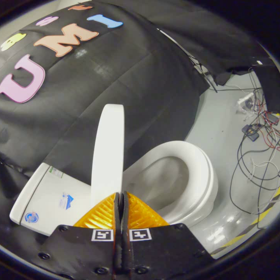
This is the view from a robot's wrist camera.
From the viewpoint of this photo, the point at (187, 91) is 785 mm away.
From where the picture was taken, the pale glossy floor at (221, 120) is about 720 mm away.
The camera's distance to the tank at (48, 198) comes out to 276 mm.
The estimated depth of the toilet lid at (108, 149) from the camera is 147 mm.
